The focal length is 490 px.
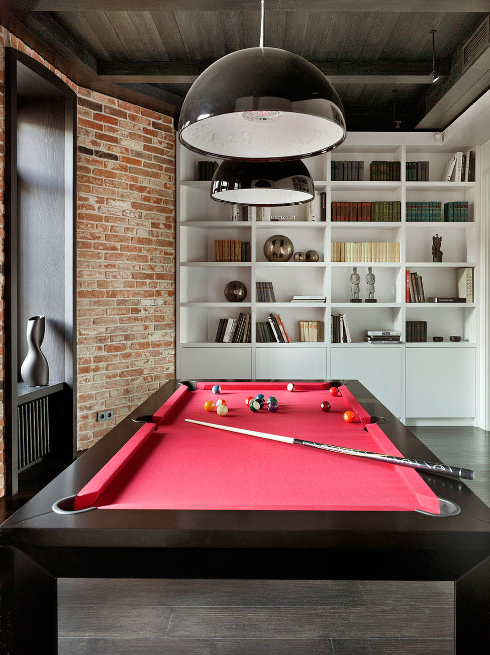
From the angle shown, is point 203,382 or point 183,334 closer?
point 203,382

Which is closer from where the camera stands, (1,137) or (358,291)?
(1,137)

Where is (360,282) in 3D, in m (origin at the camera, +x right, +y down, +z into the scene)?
(1.21, -0.47, 5.09)

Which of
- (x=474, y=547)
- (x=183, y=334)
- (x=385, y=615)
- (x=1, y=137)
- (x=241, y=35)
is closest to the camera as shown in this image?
(x=474, y=547)

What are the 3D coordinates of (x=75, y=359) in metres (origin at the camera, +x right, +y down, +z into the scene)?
(-1.29, 0.24, 3.70)

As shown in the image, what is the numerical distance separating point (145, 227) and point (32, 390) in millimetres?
1775

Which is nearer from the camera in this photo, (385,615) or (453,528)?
(453,528)

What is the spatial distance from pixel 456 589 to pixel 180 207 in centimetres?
407

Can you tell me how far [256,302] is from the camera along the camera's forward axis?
15.7ft

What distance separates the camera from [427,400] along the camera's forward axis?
15.7ft

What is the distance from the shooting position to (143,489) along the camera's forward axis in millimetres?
1348

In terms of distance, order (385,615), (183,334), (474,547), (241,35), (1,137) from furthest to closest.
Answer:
(183,334) → (241,35) → (1,137) → (385,615) → (474,547)

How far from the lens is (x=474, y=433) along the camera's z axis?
14.9ft

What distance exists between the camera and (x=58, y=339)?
366cm

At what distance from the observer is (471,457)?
3.77 m

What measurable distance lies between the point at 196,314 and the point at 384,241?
2105mm

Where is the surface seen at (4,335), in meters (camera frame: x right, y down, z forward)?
(-1.50, 0.05, 3.03)

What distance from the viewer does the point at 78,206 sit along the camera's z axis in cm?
385

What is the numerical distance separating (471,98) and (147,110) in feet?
8.98

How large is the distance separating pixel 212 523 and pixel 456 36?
12.2 ft

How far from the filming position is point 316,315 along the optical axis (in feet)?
16.7

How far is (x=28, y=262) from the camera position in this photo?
11.8 feet

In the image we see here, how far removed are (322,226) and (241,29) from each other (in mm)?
1921
